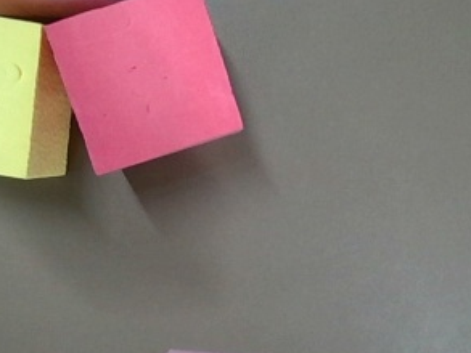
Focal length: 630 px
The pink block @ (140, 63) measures 6 centimetres across.
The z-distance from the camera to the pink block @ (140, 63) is 24 centimetres.
